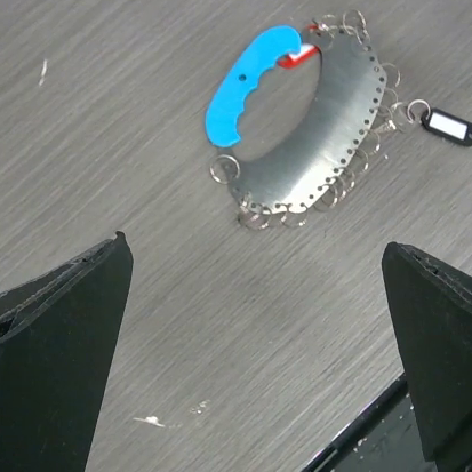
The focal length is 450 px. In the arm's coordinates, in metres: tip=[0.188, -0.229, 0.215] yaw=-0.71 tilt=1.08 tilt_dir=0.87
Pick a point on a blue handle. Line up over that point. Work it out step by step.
Blue handle: pixel (274, 42)
Spot straight below the gripper: (265, 276)
Offset right in the picture ≈ 0.009 m
Offset up in the picture ≈ 0.189 m
Picture right, in the arm's axes = (cos(yaw), sin(yaw)) = (cos(-0.71), sin(-0.71)) = (0.758, -0.652)
Picture up, in the arm's axes = (-sin(yaw), cos(yaw)) = (0.652, 0.758)
Move = offset right × picture right + offset up × picture up = 0.009 × (0.758, -0.652) + 0.189 × (0.652, 0.758) = (0.130, 0.137) m
New position = tip + move = (0.188, -0.229) + (0.130, 0.137) = (0.318, -0.092) m
Distance to move = √(0.130² + 0.137²) = 0.189 m
Lined up before moving (within 0.02 m)? 0.189 ≥ 0.02, so no
